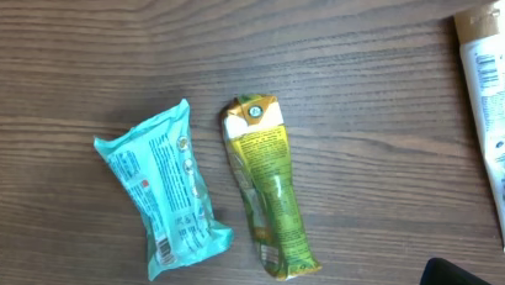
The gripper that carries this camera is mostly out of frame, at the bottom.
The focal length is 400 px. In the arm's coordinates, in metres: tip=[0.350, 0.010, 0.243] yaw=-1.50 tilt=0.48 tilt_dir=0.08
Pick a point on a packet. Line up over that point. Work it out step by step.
Packet: at (148, 157)
Going straight down, the gripper lands at: (202, 188)
Gap right in the image ≈ -0.042 m
Gap up in the image ≈ 0.025 m
Image right, in the arm's axes = (cos(yaw), sin(yaw)) = (cos(-1.50), sin(-1.50)) = (0.071, -0.997)
Image up, in the arm's axes = (-sin(yaw), cos(yaw)) = (0.997, 0.071)
Move = gap right × image right + gap up × image up = -0.042 × (0.071, -0.997) + 0.025 × (0.997, 0.071) = (0.022, 0.044) m
New position = tip + move = (0.350, 0.010) + (0.022, 0.044) = (0.372, 0.054) m
Length of the move = √(0.022² + 0.044²) = 0.049 m
Already lined up (within 0.02 m)? 0.049 ≥ 0.02, so no
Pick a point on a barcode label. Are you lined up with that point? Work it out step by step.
Barcode label: at (485, 59)
Going straight down, the gripper lands at: (202, 188)
Gap right in the image ≈ 0.224 m
Gap up in the image ≈ 0.102 m
Image right, in the arm's axes = (cos(yaw), sin(yaw)) = (cos(-1.50), sin(-1.50)) = (0.071, -0.997)
Image up, in the arm's axes = (-sin(yaw), cos(yaw)) = (0.997, 0.071)
Move = gap right × image right + gap up × image up = 0.224 × (0.071, -0.997) + 0.102 × (0.997, 0.071) = (0.118, -0.216) m
New position = tip + move = (0.350, 0.010) + (0.118, -0.216) = (0.468, -0.206) m
Length of the move = √(0.118² + (-0.216)²) = 0.246 m
Lined up (within 0.02 m)? 0.246 ≥ 0.02, so no
